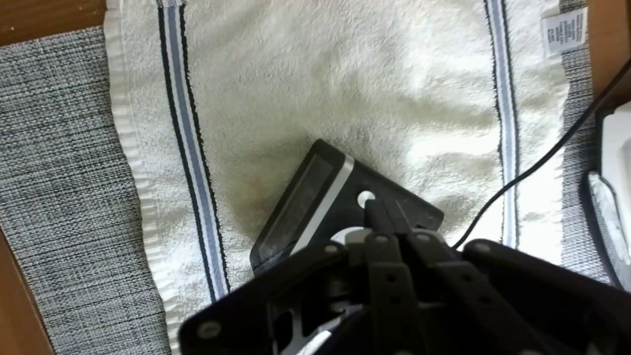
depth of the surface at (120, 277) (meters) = 0.270
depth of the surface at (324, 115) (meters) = 0.258
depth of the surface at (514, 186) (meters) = 0.282
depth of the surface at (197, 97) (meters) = 0.250
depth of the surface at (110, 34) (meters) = 0.239
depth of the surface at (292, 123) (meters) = 0.257
